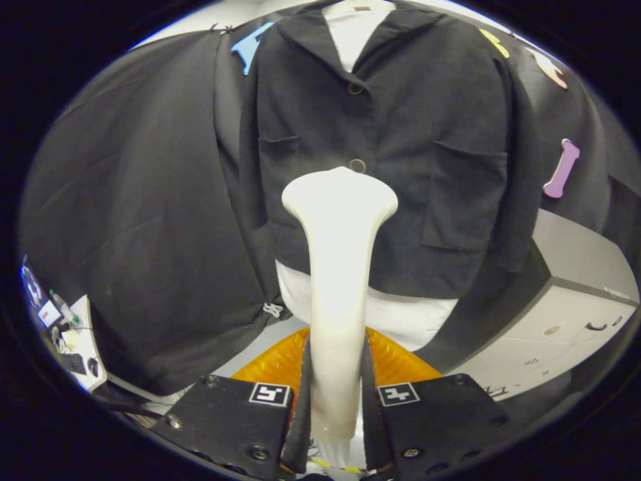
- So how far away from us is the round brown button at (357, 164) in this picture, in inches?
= 10.2
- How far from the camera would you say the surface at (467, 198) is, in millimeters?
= 208
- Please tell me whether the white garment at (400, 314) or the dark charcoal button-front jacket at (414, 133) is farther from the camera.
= white garment
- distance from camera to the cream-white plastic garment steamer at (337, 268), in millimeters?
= 128
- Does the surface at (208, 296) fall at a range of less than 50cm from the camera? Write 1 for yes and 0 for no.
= 0
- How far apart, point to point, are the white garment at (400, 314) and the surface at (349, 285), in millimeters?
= 264
